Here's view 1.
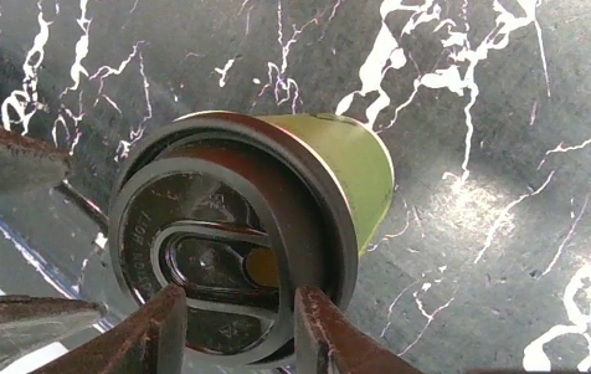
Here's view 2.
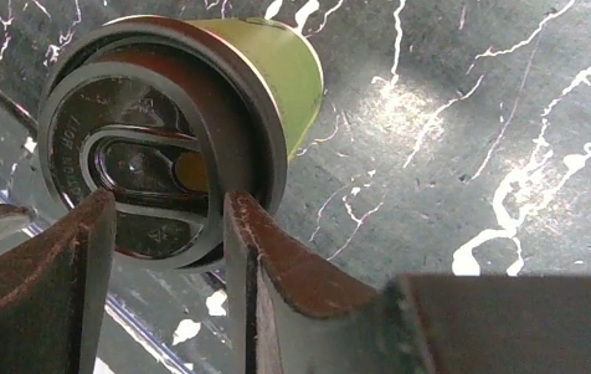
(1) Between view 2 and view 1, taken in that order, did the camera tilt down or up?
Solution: up
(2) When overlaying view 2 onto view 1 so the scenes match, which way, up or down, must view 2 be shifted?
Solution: down
